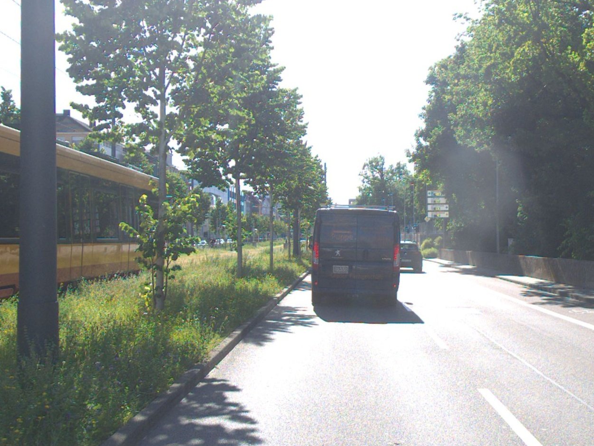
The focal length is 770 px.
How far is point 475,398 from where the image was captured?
287 inches

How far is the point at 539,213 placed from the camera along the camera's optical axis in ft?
108

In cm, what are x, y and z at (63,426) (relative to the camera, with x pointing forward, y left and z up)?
(530, 157, -131)

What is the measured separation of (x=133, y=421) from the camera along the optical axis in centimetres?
615

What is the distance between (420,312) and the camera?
16284mm

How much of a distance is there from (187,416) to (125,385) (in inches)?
25.3

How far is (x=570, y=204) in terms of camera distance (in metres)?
27.1

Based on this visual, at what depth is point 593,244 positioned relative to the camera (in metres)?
25.6

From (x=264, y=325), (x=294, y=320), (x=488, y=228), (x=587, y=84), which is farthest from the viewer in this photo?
(x=488, y=228)

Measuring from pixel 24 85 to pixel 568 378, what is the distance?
6.46 meters

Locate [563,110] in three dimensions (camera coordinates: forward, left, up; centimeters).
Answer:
(3386, -1199, 482)

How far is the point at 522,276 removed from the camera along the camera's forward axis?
30.1 m

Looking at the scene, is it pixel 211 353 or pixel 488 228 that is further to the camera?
pixel 488 228

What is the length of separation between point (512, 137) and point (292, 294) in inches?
564

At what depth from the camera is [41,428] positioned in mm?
4873

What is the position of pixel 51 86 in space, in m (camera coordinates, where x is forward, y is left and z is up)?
(7.87, 2.43, 1.29)

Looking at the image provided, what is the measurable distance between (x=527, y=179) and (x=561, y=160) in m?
3.13

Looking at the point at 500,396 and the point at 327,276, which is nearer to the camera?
the point at 500,396

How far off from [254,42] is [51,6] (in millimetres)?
5189

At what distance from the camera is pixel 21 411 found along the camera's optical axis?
5245 millimetres

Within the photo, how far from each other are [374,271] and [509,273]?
17.3 meters

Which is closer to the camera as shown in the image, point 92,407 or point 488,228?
point 92,407

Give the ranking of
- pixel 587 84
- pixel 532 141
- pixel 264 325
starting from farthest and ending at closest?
1. pixel 532 141
2. pixel 587 84
3. pixel 264 325
